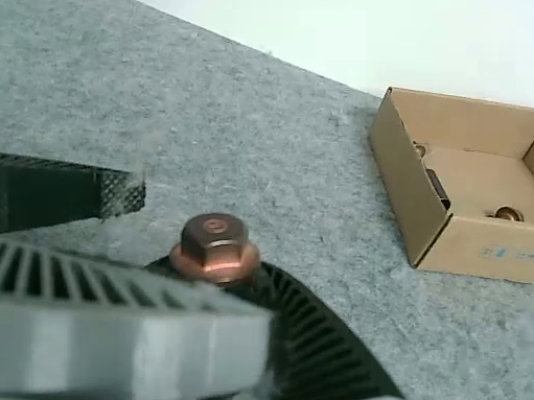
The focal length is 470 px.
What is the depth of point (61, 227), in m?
0.283
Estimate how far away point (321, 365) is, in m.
0.088
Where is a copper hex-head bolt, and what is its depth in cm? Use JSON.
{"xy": [214, 252], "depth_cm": 10.3}
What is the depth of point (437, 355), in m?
0.262
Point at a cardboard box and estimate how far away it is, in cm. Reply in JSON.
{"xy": [495, 156], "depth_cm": 43.3}
